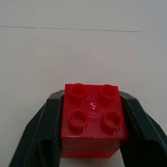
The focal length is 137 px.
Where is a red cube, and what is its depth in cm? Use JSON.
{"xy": [92, 119], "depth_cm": 6.7}
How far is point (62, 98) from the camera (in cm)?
7.7
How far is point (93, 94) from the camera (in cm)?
7.6
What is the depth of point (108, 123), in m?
0.065
